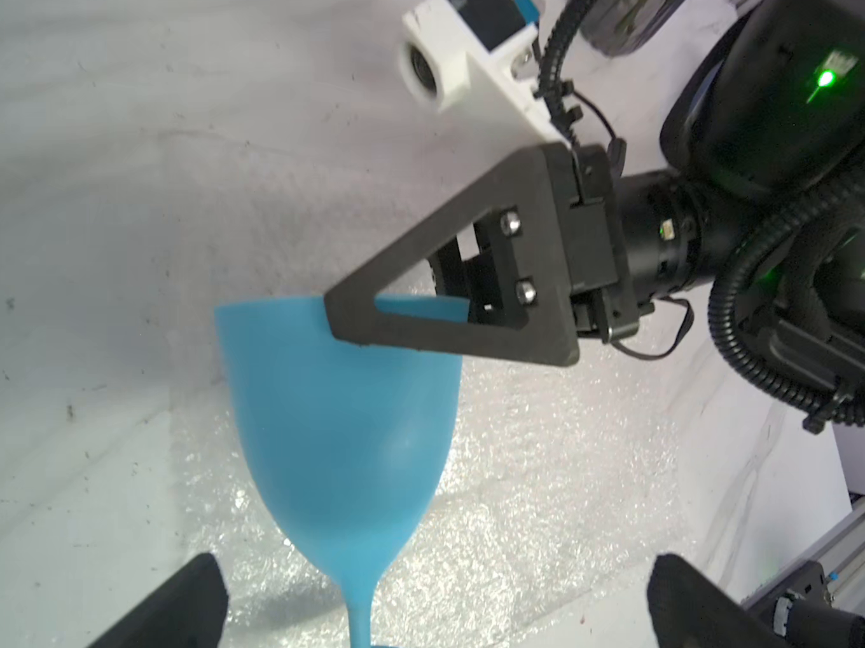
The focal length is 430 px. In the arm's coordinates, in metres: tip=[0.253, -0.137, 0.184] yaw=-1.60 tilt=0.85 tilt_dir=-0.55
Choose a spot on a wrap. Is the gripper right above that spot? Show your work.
Wrap: pixel (537, 488)
Spot straight below the gripper: (349, 529)
Offset right in the picture ≈ 0.174 m
Offset up in the picture ≈ 0.000 m
Picture right, in the arm's axes = (cos(yaw), sin(yaw)) = (cos(-1.60), sin(-1.60)) = (-0.029, -1.000)
Picture up, in the arm's axes = (-sin(yaw), cos(yaw)) = (1.000, -0.029)
Move = offset right × picture right + offset up × picture up = 0.174 × (-0.029, -1.000) + 0.000 × (1.000, -0.029) = (-0.005, -0.174) m
New position = tip + move = (0.253, -0.137) + (-0.005, -0.174) = (0.248, -0.311) m
Length of the move = √((-0.005)² + (-0.174)²) = 0.174 m
Lined up (within 0.02 m)? 0.174 ≥ 0.02, so no
